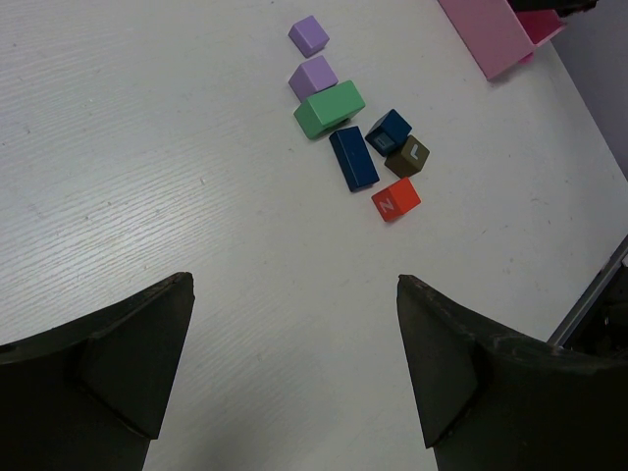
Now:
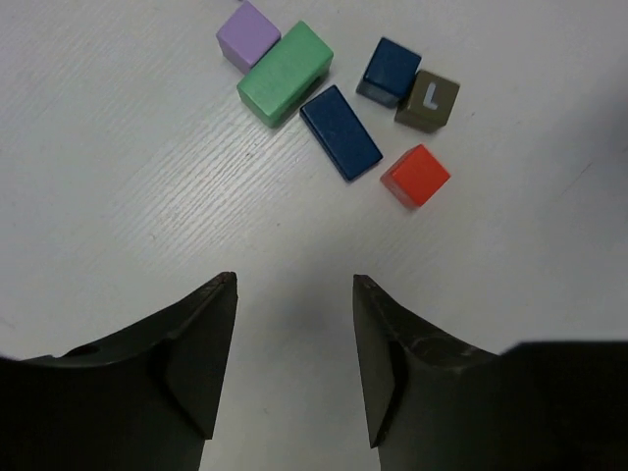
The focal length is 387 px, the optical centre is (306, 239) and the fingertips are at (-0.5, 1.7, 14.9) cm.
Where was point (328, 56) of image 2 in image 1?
[362, 106]
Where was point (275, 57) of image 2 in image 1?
[331, 93]
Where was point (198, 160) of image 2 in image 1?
[255, 140]
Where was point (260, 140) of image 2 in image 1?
[300, 144]
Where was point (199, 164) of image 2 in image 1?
[255, 142]
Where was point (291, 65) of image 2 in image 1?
[340, 101]
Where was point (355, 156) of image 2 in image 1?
[363, 173]
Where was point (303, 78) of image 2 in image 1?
[345, 111]
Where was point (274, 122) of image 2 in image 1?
[317, 134]
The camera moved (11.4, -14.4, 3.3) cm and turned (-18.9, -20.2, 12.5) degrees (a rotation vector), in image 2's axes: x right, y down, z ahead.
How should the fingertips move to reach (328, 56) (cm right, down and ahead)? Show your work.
Match in image 1: (362, 106)
Lens distortion: small
With the camera's turn undone = (362, 106) rotated by (18.9, 20.2, -12.5) degrees = (486, -124)
Shift in y = -124 - 56 = -180 px
Pixels from centre = -124 - 239 = -363 px
Depth = (focal length * move down - pixels from centre * move ahead) / shift = (387 * (-14.4) - (-363) * 3.3) / (-180) = (-5572.8 - (-1197.9)) / (-180) = -4374.9 / (-180) = 24.3 cm
Right of the camera = (x - centre x) * depth / focal length = (328 - 306) * 24.3 / 387 = 1.4 cm
Down from the camera = (y - centre y) * depth / focal length = (56 - 239) * 24.3 / 387 = -11.5 cm
Offset = (right, down, depth) - fingertips = (1.4, -11.5, 24.3) - (-0.5, 1.7, 14.9) = (1.9, -13.2, 9.4) cm
If I closed now, would that point be between the fingertips? no
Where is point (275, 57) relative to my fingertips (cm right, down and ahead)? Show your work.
Match in image 1: (331, 93)
Lens distortion: small
With the camera's turn undone = (331, 93) rotated by (18.9, 20.2, -12.5) degrees = (439, -124)
Shift in y = -124 - 57 = -181 px
Pixels from centre = -124 - 239 = -363 px
Depth = (focal length * move down - pixels from centre * move ahead) / shift = (387 * (-14.4) - (-363) * 3.3) / (-181) = (-5572.8 - (-1197.9)) / (-181) = -4374.9 / (-181) = 24.2 cm
Right of the camera = (x - centre x) * depth / focal length = (275 - 306) * 24.2 / 387 = -1.9 cm
Down from the camera = (y - centre y) * depth / focal length = (57 - 239) * 24.2 / 387 = -11.4 cm
Offset = (right, down, depth) - fingertips = (-1.9, -11.4, 24.2) - (-0.5, 1.7, 14.9) = (-1.4, -13.1, 9.3) cm
If I closed now, would that point be between the fingertips? no
